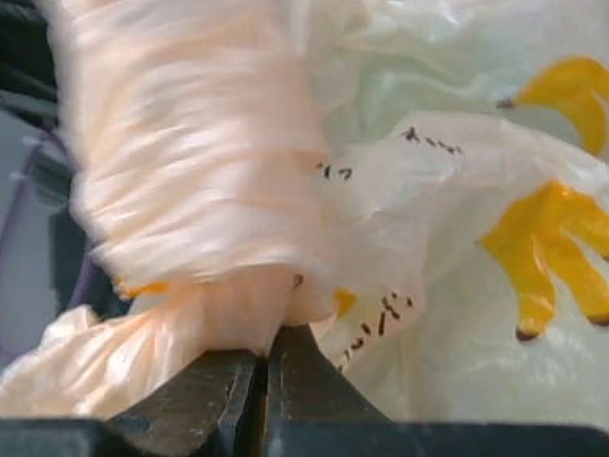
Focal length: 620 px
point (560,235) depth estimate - 19.0 centimeters
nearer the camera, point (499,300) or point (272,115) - point (272,115)
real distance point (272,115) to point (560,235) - 11.7 centimeters
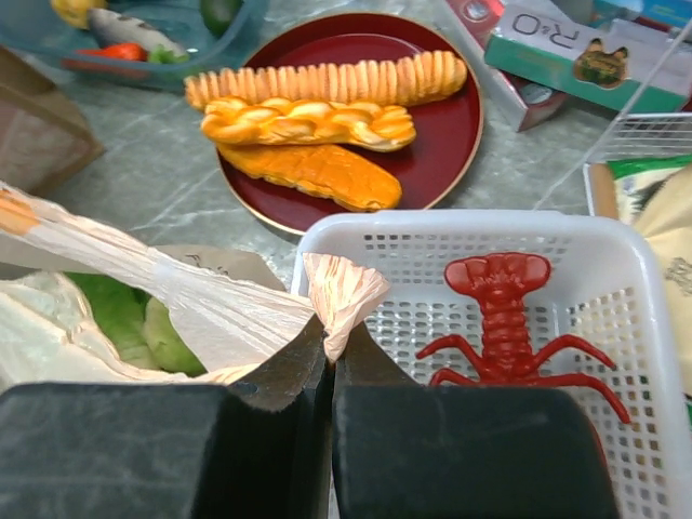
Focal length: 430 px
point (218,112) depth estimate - 44.3 centimeters
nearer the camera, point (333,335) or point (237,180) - point (333,335)
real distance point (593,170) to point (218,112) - 39.2 centimeters
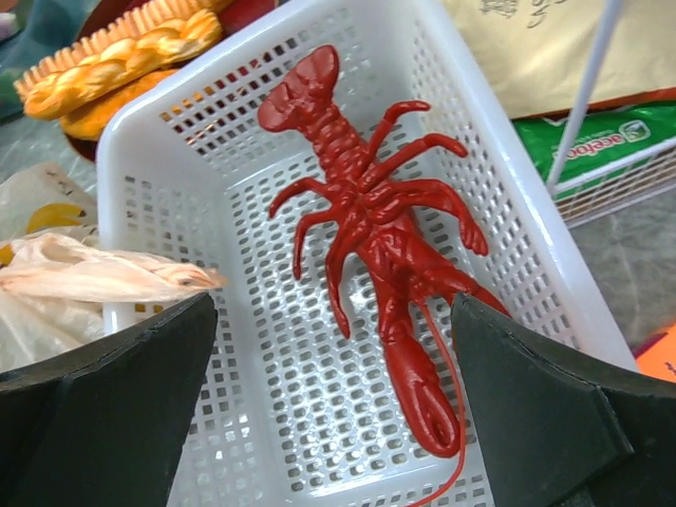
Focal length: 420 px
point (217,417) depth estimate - 29.0 centimeters
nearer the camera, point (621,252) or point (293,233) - point (621,252)
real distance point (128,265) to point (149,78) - 27.9 centimeters
